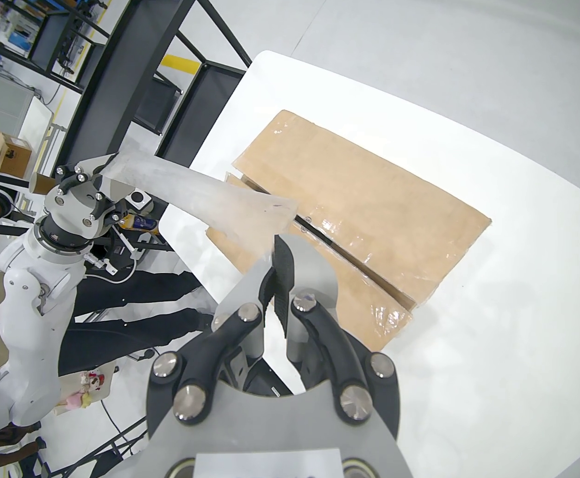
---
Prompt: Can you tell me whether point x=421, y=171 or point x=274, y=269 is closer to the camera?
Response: Point x=274, y=269.

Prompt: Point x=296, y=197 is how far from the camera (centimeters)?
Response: About 29.1 centimetres.

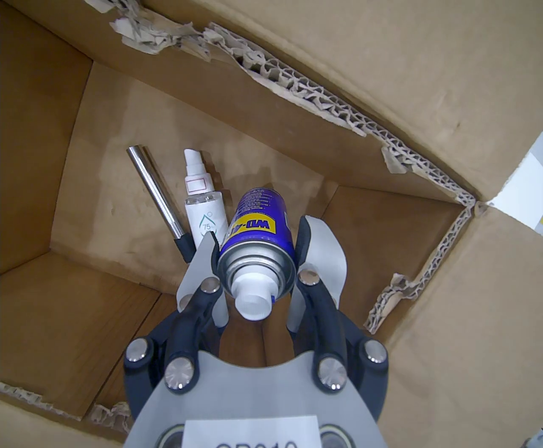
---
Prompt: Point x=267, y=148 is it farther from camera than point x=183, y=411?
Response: Yes.

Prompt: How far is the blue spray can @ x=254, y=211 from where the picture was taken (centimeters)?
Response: About 12.5 centimetres.

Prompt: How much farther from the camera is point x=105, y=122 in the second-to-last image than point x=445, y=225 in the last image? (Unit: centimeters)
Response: 50.5 centimetres.

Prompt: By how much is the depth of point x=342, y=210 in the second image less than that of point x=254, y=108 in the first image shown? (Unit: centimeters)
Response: 36.3 centimetres.

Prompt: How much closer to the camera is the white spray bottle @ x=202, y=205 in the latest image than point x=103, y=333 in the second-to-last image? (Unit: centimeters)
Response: 47.2 centimetres.

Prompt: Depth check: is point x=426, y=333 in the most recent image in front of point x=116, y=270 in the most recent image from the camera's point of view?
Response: Yes.

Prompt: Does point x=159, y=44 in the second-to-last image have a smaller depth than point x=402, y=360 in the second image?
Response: No.

